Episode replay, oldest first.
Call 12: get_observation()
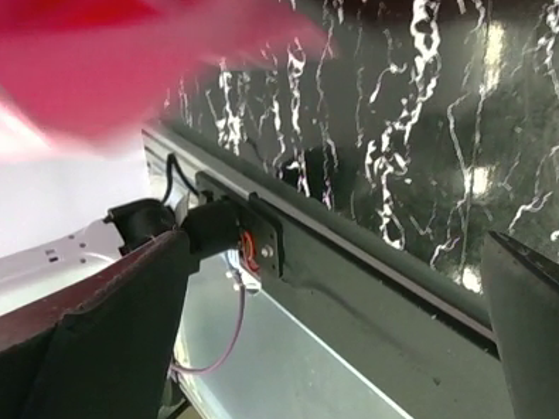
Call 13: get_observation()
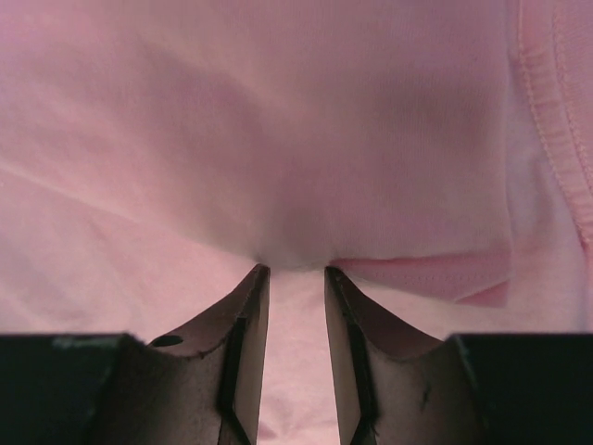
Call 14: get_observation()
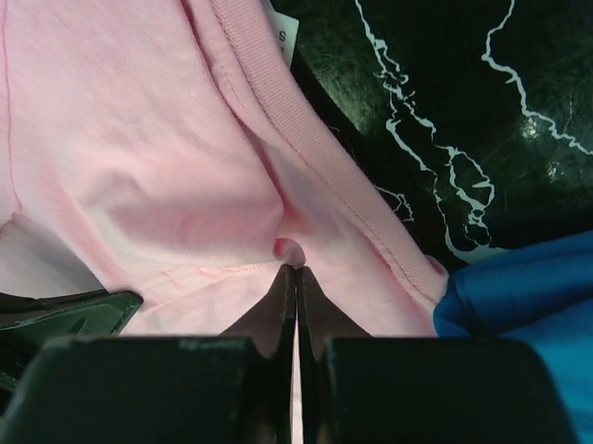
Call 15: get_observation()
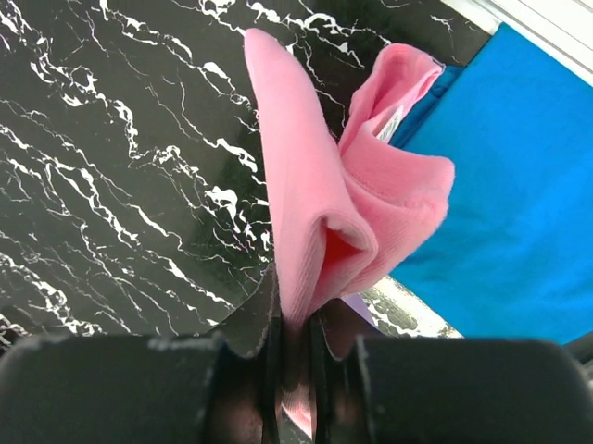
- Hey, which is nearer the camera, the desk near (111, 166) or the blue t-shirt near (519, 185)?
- The blue t-shirt.
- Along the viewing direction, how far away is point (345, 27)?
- 30.3 cm.
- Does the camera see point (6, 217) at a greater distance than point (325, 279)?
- Yep.
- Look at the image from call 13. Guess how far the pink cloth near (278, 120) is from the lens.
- 11.5 cm.
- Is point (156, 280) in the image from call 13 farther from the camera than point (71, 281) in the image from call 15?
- Nope.
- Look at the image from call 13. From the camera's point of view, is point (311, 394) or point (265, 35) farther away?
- Point (311, 394).
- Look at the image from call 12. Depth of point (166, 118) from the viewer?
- 81.6 cm.
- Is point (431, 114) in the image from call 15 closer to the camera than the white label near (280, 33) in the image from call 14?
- Nope.
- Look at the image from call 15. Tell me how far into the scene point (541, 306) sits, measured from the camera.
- 29.9 cm.
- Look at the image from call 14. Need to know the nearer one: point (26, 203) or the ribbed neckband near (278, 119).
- The ribbed neckband near (278, 119).
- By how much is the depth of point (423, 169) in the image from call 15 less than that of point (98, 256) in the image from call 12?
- 45.6 cm.
